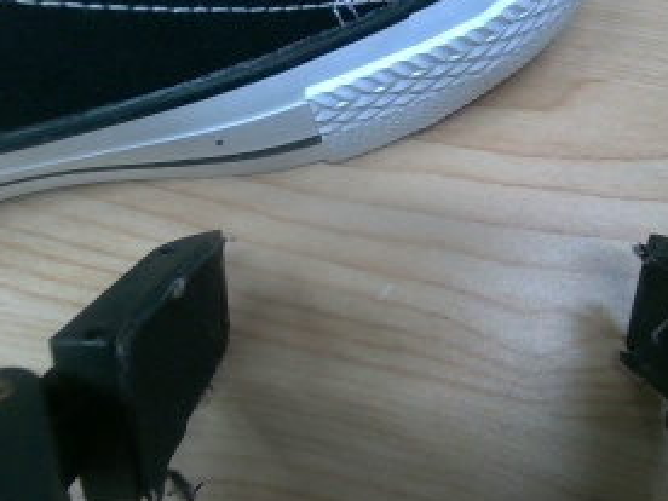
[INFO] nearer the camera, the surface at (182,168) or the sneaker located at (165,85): The sneaker located at (165,85).
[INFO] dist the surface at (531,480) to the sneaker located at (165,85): 94mm.
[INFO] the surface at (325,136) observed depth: 109mm.
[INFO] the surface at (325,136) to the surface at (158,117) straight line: 32mm.
